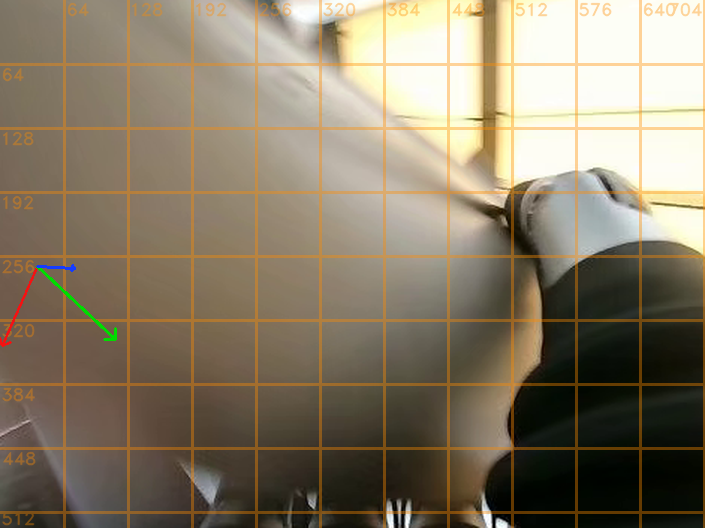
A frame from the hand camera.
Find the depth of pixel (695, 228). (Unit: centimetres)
I'd say 78.9 centimetres.
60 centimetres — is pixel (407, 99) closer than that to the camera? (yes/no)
no
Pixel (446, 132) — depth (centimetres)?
Pixel (446, 132) sits about 115.4 centimetres away.
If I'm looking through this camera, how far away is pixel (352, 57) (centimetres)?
Maybe 135.1 centimetres.
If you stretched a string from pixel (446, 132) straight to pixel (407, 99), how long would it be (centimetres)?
It's about 15.6 centimetres.
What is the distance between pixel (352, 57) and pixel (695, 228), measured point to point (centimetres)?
That's roughly 98.3 centimetres.
